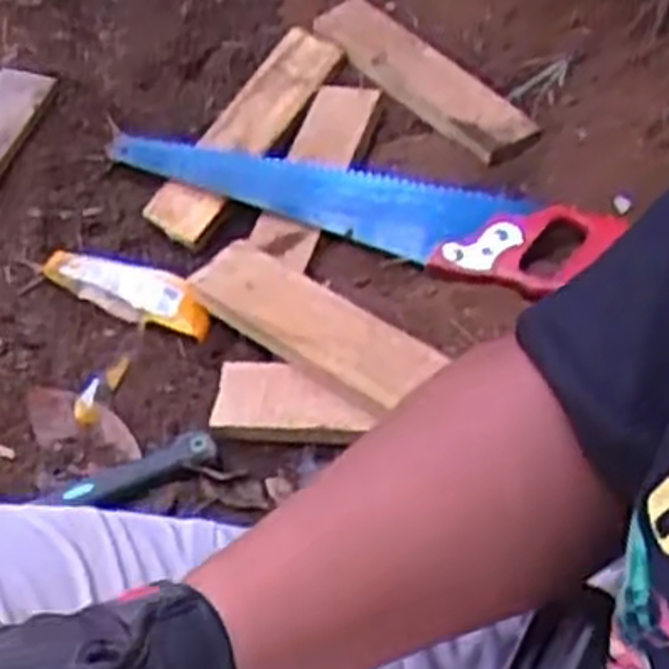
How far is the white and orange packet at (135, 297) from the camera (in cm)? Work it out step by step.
Opposite edges: (40, 270), (210, 317)
Real size ≈ 15.2 cm
Size in pixels = √((210 - 40)² + (317 - 270)²) = 176 px
Focal length ≈ 1110 px
Distance from the camera = focal length · real size / size in pixels = 1110 · 15.2 / 176 = 95.9 cm
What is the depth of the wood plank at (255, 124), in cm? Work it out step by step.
Opposite edges: (317, 36), (164, 233)
Real size ≈ 23.3 cm
Size in pixels = √((317 - 164)² + (233 - 36)²) = 249 px
Distance from the camera = focal length · real size / size in pixels = 1110 · 23.3 / 249 = 103.9 cm
